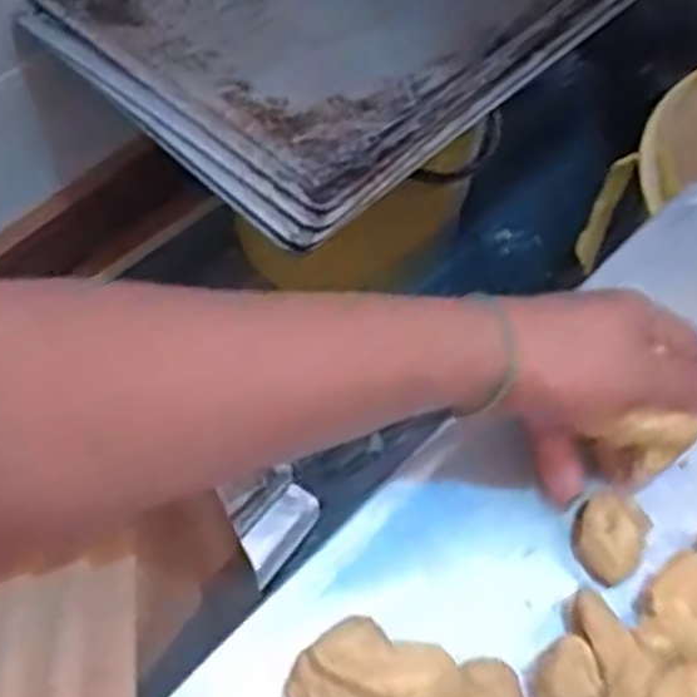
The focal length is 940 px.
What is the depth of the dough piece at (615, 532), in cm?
41.6
